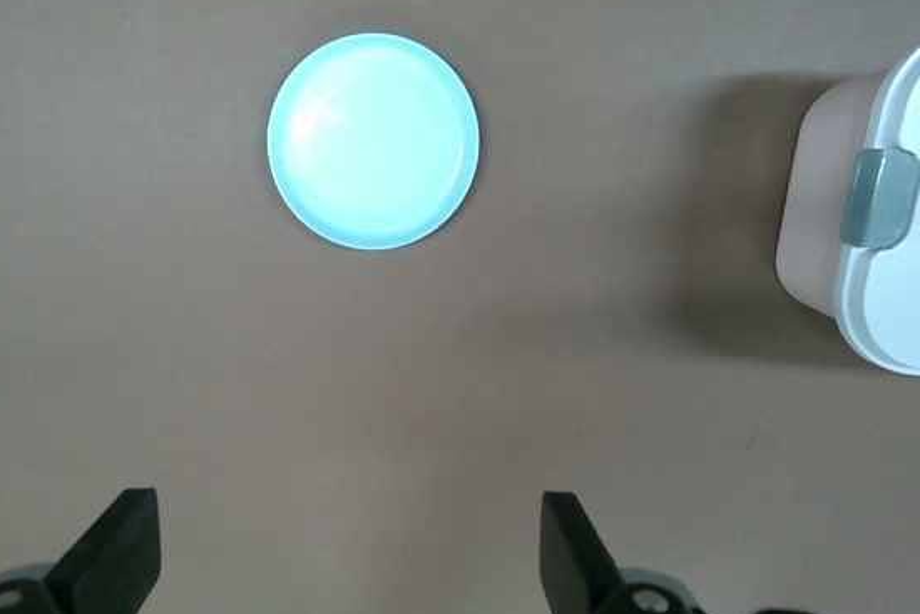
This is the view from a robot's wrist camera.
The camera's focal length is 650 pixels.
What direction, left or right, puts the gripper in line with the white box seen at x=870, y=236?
Right
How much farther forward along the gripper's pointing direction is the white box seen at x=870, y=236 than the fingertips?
270 mm
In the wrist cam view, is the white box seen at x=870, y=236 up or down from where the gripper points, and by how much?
Up by 70 mm
